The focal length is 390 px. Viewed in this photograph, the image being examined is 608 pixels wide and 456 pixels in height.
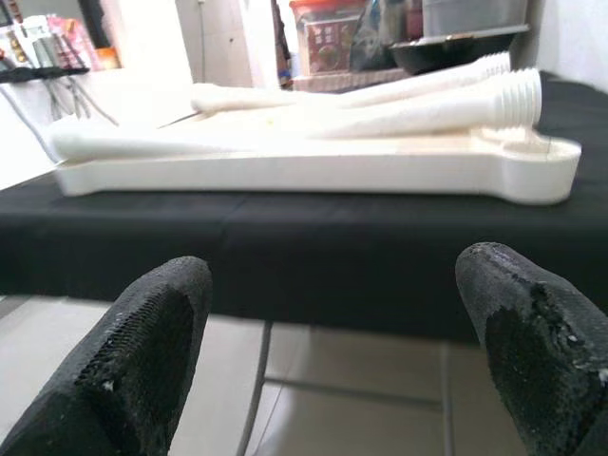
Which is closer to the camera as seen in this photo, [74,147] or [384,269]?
[384,269]

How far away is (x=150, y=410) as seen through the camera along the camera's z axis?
0.07 metres

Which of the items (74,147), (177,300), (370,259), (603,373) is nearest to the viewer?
(603,373)

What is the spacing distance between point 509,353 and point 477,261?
22mm

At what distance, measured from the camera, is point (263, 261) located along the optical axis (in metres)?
0.34

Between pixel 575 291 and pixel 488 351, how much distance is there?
0.89 inches

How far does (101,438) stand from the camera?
61 mm

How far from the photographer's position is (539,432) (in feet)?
0.22

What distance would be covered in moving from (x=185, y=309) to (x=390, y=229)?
9.55 inches

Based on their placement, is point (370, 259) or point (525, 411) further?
point (370, 259)

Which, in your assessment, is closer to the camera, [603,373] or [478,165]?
[603,373]

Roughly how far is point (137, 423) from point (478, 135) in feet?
1.15

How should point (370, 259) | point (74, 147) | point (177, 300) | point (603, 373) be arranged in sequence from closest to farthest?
point (603, 373) → point (177, 300) → point (370, 259) → point (74, 147)

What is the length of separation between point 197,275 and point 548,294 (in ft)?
0.24

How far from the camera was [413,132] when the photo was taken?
38.2cm

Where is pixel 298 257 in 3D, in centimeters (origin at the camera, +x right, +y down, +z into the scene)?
(-0.3, 2.9, 32.4)

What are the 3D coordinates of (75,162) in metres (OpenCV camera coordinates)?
(-0.287, -0.077, 0.485)

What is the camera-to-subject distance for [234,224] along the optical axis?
352 mm

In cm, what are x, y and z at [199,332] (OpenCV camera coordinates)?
(-2.4, 2.5, 8.8)

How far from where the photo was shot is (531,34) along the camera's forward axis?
102.8cm

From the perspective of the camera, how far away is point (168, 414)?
0.07 metres

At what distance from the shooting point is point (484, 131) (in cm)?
34.5

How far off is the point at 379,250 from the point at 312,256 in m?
0.06
